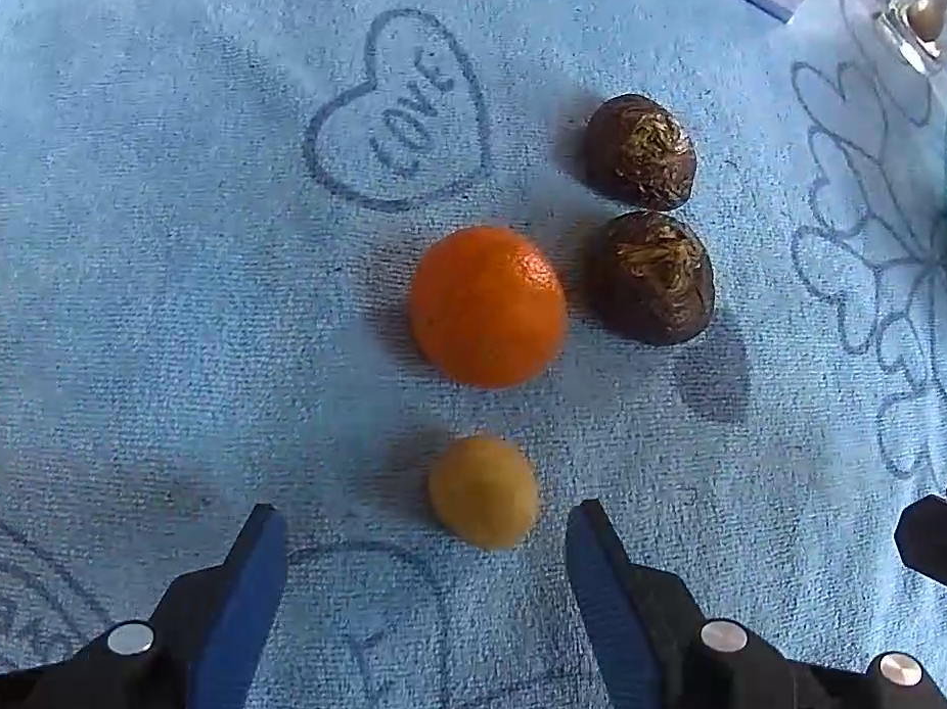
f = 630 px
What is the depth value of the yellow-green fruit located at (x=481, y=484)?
About 14 cm
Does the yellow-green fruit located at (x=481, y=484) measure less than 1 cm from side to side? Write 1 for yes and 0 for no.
0
